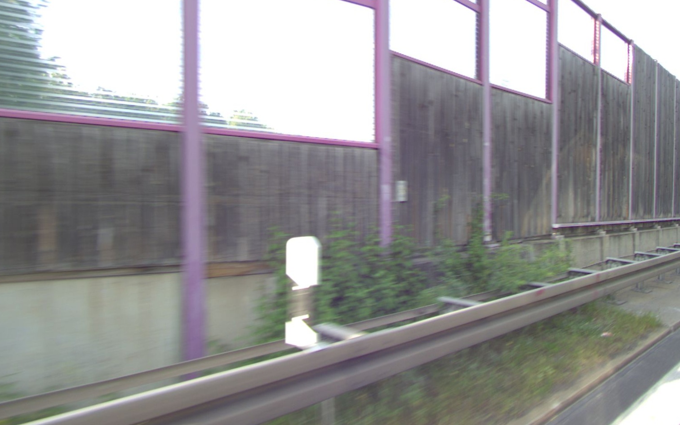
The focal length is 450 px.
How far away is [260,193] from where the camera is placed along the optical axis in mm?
4111

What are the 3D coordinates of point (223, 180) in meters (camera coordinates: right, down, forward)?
(-1.03, -0.27, 3.94)

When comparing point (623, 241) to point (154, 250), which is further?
point (623, 241)

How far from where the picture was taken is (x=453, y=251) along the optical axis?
18.2 ft

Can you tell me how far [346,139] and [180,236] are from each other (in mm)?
1857

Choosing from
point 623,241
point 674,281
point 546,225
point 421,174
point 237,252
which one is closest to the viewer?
point 237,252

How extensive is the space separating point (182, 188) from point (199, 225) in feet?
1.13

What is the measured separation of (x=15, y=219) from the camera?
3211 millimetres

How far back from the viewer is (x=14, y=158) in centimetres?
321

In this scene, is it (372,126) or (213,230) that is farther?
(372,126)

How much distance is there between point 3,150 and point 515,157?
596cm

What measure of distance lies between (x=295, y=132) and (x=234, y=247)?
1.20 metres

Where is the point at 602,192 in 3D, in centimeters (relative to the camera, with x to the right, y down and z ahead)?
(519, -38, 877)

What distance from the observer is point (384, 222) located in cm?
478

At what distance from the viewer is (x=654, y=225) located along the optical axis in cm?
1115

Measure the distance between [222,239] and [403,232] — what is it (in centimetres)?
198

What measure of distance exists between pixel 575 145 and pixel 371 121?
4.87 metres

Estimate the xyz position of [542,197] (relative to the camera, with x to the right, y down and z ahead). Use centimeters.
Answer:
(319, -23, 702)

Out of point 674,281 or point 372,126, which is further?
point 674,281

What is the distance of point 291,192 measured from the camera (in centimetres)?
426

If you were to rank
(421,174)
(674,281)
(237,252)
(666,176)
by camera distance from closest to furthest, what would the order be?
(237,252)
(421,174)
(674,281)
(666,176)

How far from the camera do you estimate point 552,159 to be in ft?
23.7

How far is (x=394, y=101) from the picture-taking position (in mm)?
4825
